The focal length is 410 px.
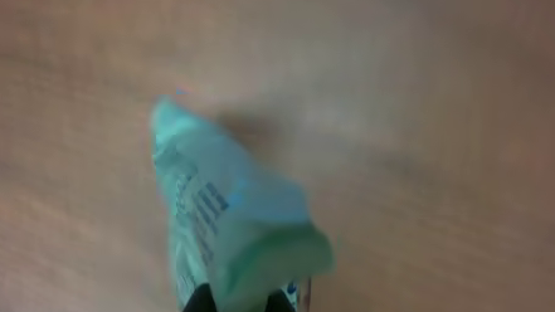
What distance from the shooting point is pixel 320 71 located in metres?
0.261

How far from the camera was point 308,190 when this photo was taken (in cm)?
25.9

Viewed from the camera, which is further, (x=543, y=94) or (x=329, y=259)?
(x=543, y=94)

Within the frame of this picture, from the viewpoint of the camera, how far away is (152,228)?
0.829 feet

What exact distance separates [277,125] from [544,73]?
17.5 cm

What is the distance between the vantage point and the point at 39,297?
248 millimetres

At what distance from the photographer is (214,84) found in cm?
25.6

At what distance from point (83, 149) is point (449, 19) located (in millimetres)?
247

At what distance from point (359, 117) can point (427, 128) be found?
1.73 inches

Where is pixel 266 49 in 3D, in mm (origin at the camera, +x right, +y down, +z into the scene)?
(-8, -67, 259)

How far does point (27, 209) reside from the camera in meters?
0.248

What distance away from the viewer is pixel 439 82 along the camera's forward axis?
0.266m

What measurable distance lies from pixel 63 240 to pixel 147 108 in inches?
3.91

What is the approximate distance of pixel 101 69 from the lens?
0.251 meters

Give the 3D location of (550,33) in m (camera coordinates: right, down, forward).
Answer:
(0.175, -0.079, 0.271)
